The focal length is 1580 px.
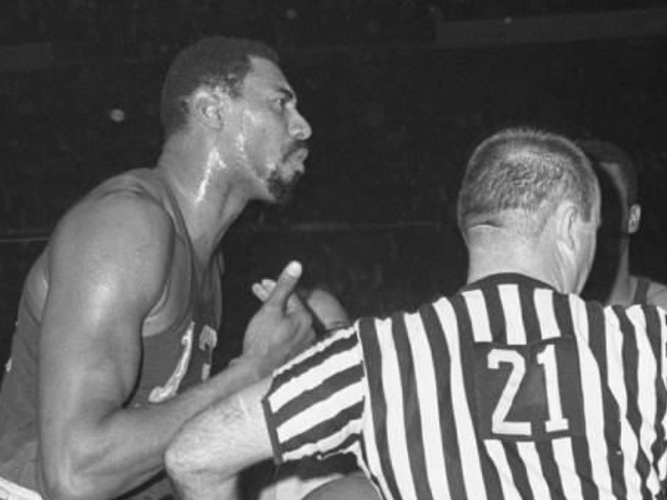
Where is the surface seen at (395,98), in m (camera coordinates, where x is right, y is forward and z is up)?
(0.59, 15.00, 1.42)

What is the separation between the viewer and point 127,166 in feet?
49.0

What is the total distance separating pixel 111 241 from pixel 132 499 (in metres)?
0.57

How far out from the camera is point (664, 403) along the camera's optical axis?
2574 millimetres

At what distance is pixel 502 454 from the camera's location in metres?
2.52

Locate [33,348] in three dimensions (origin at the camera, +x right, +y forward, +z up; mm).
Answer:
(-640, 3395, -212)

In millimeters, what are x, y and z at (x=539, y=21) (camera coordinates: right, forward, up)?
(1896, 14654, 2091)

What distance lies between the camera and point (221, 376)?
311cm

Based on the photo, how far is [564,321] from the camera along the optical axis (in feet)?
8.40

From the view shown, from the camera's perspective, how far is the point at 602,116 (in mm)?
14511

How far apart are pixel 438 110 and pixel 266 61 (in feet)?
37.5

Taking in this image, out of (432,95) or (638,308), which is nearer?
(638,308)

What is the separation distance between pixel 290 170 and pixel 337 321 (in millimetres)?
364

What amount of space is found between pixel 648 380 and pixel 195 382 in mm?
1272

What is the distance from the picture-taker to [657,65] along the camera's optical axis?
1462 cm

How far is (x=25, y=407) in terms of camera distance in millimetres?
3318

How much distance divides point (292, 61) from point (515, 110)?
2154 millimetres

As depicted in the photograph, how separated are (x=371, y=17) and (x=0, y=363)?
4.84 meters

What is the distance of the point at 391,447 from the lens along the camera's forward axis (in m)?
2.57
